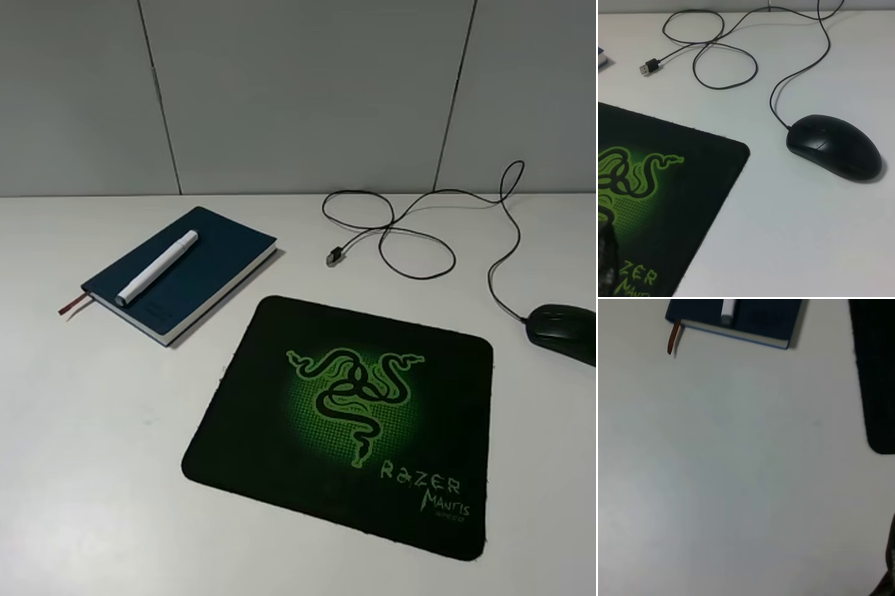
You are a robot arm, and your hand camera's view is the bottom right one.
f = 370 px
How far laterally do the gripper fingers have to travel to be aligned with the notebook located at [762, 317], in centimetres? right: 5 cm
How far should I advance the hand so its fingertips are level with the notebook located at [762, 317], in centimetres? 37 cm
